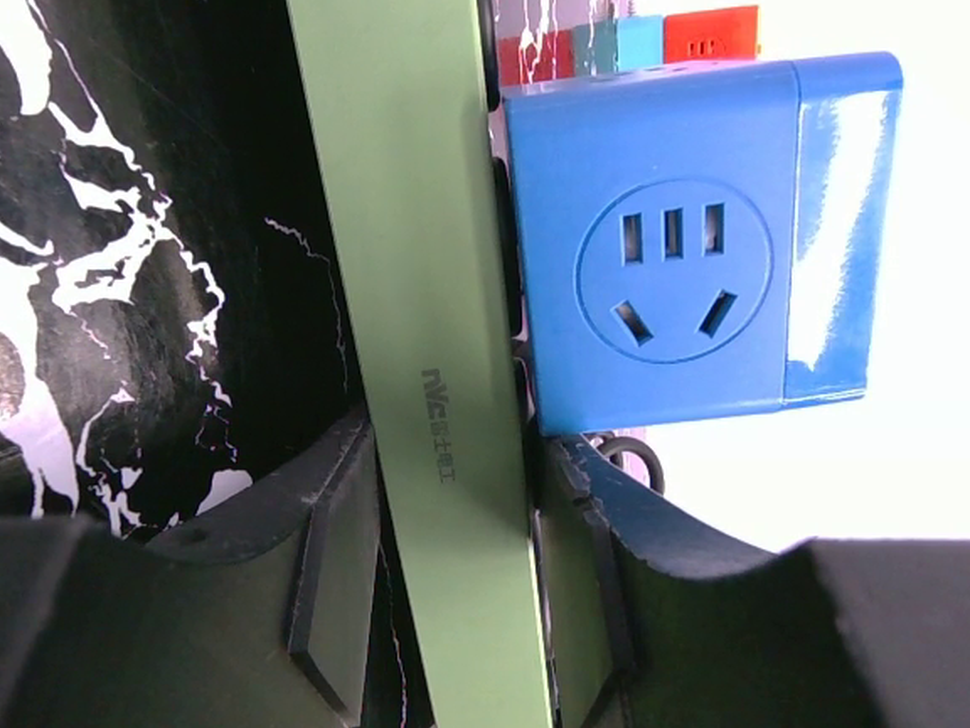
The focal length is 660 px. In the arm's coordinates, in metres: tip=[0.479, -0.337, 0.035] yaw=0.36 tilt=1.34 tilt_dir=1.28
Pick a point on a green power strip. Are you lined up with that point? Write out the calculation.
Green power strip: pixel (379, 0)
Going straight down, the gripper lands at: (373, 420)
Error right in the picture ≈ -0.056 m
Error up in the picture ≈ 0.068 m
Picture right, in the arm's axes = (cos(yaw), sin(yaw)) = (cos(0.36), sin(0.36)) = (0.936, 0.352)
Picture up, in the arm's axes = (-sin(yaw), cos(yaw)) = (-0.352, 0.936)
Move = error right × picture right + error up × picture up = -0.056 × (0.936, 0.352) + 0.068 × (-0.352, 0.936) = (-0.076, 0.044) m
Goal = tip + move = (0.479, -0.337) + (-0.076, 0.044) = (0.403, -0.293) m
Length of the move = √((-0.076)² + 0.044²) = 0.088 m
Lined up (within 0.02 m)? 0.088 ≥ 0.02, so no
